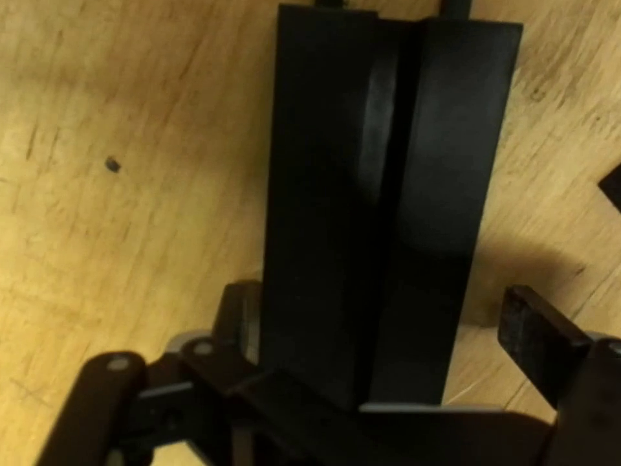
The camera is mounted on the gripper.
Prompt: How far does pixel [422, 402] lie from the point of view of this shot? I need it in m. Just the number.
Response: 0.166

Prompt: Estimate, in the real 3D scene, the distance from pixel [419, 442] to the grooved black block at [323, 161]. I need it in m. Just the number.
Response: 0.080

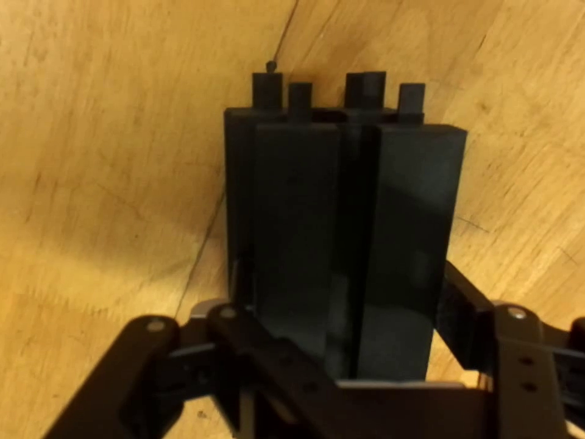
Prompt: How far does the top block at [411, 201] lie from the point of view of this shot? I need it in m. Just the number.
Response: 0.142

Prompt: Estimate, in the real 3D scene, the distance from the top block at [411, 201] to pixel [253, 304]. I need it in m. Just the number.
Response: 0.059

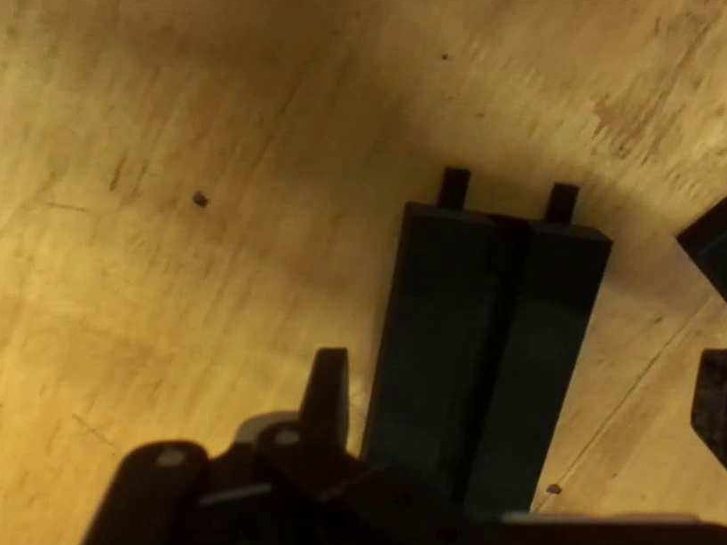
Prompt: How far does pixel [53, 454] lie from the point of view of this shot? I need it in m. Just the number.
Response: 0.230

Prompt: Estimate, in the real 3D scene, the distance from the pronged black bar at [482, 341] to pixel [538, 151]. I need it in m. Just the number.
Response: 0.063

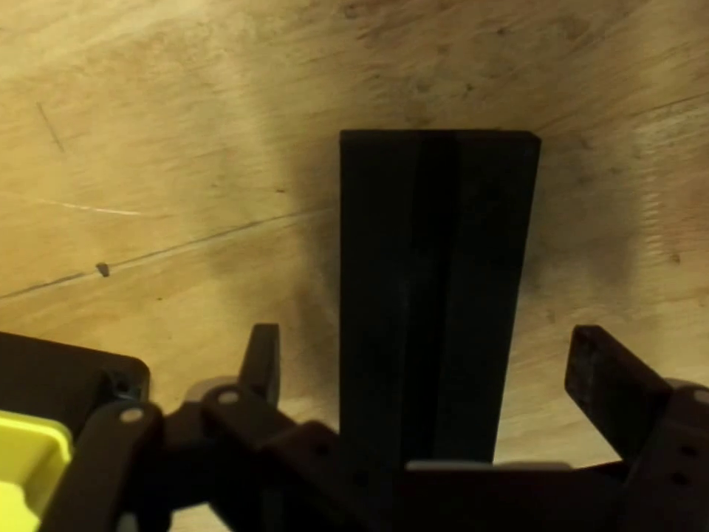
Prompt: How far does pixel [438, 477] lie from the point of view of this shot? I need it in m. Just the number.
Response: 0.083

Prompt: Estimate, in the real 3D scene, the distance from the grooved bar at [432, 281] to pixel [228, 60]. I need it in m. Just the number.
Response: 0.102

